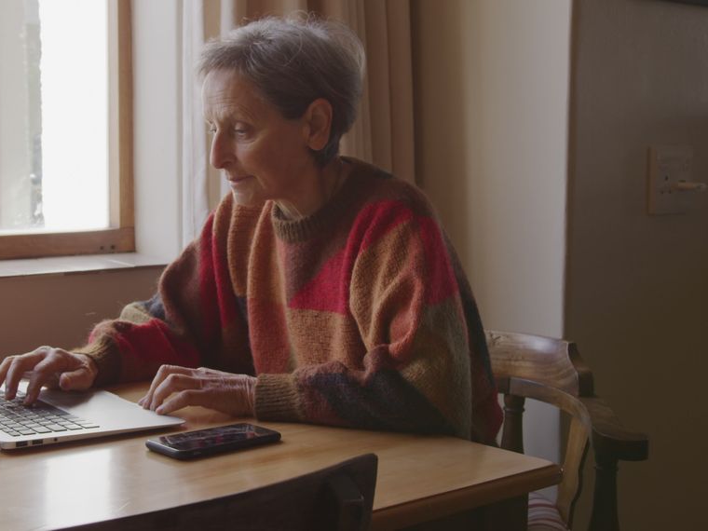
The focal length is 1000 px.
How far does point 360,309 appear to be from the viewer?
4.66 ft

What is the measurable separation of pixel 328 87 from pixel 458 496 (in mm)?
738

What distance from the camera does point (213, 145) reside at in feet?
5.03

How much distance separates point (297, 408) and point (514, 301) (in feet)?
2.96

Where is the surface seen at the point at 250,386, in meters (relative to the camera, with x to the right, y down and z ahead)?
(-0.14, 0.16, 1.32)

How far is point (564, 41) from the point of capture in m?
1.92

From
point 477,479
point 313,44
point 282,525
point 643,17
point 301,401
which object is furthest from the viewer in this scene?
point 643,17

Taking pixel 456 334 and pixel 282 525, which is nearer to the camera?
pixel 282 525

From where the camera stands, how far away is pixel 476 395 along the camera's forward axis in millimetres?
1484

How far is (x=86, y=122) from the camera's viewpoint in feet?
7.66

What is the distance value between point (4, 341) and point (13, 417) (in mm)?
694

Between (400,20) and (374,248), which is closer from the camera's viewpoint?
(374,248)

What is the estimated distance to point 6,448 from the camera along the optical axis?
1.14m

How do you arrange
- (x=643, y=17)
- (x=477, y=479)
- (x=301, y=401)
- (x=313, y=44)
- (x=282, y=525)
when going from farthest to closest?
(x=643, y=17)
(x=313, y=44)
(x=301, y=401)
(x=477, y=479)
(x=282, y=525)

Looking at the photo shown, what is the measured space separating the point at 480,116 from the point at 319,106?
689 millimetres

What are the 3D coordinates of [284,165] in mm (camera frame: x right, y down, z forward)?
(-106, -152, 1524)

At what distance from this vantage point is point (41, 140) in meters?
2.29

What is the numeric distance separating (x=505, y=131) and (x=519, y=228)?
7.9 inches

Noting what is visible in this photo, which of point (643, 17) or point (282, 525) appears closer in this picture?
point (282, 525)

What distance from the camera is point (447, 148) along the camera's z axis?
224cm

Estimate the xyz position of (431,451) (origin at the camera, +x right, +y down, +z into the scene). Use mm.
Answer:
(91, 217, 1175)

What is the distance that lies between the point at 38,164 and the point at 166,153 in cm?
32

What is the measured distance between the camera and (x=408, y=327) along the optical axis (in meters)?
1.30
